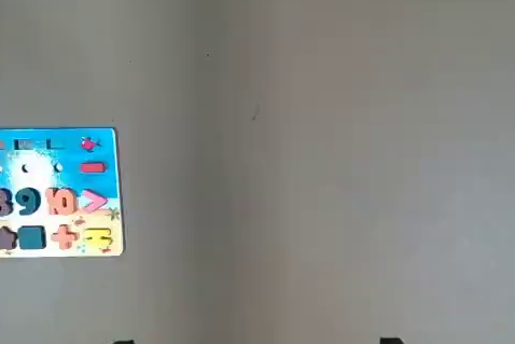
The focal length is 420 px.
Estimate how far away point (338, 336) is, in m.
0.608
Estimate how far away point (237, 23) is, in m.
0.544
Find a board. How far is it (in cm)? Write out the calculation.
Location: (30, 194)
Edges: (29, 128), (31, 255)
Apparent size = sqrt((31 - 29)**2 + (255 - 128)**2) = 127 px
Actual size ~ 18.0 cm
Distance = focal length * actual size / apparent size = 420 * 18.0 / 127 = 59.5 cm
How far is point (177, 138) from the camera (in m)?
0.567
